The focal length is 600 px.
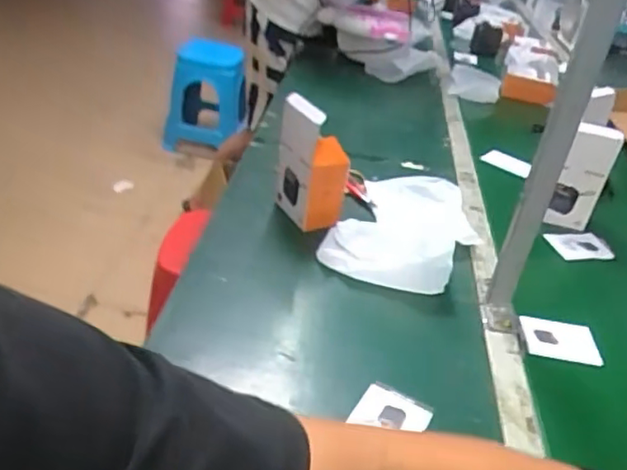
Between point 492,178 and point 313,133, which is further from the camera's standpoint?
point 492,178

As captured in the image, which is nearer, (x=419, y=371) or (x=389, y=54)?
(x=419, y=371)

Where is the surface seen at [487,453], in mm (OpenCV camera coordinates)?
(114, 143, 390)

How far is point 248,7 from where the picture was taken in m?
1.604

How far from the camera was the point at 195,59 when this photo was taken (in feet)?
7.626

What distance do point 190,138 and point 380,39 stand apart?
1.121 m

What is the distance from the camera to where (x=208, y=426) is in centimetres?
29.1

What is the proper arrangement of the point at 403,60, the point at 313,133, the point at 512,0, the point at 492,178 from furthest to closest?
the point at 512,0, the point at 403,60, the point at 492,178, the point at 313,133

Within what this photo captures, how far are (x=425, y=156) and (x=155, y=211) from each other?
1.172 metres

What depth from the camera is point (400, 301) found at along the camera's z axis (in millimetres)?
762

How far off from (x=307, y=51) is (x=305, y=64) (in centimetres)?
3.5

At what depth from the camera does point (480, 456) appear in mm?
388

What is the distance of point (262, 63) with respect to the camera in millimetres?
1646

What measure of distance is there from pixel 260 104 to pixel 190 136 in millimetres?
636

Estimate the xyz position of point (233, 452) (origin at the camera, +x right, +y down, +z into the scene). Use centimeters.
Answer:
(-4.0, 10.8, 29.7)

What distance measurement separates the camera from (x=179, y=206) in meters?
2.066

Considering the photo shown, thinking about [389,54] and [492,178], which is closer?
[492,178]

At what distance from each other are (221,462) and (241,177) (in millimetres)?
748

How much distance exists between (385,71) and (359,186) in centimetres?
60.4

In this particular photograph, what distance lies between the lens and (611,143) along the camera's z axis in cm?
88.7

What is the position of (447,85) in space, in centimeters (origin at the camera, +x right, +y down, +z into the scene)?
(32.4, -36.2, 144.4)

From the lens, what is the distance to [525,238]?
2.388 ft

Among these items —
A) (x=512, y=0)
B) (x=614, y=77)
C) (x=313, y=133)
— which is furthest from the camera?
(x=512, y=0)
